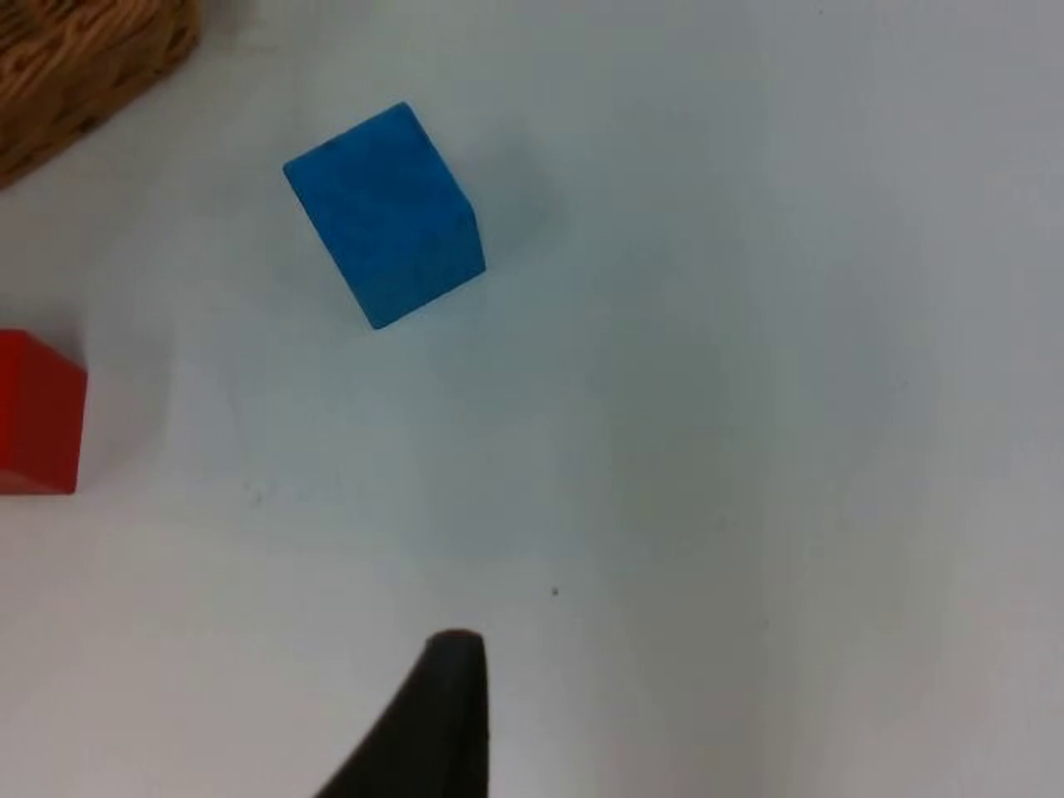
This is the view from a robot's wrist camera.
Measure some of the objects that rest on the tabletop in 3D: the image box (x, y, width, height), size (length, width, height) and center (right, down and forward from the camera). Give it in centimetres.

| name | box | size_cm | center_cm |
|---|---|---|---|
| blue cube | [284, 103, 201, 226] | [5.3, 4.9, 4.9] | [-5.1, -6.3, 37.5] |

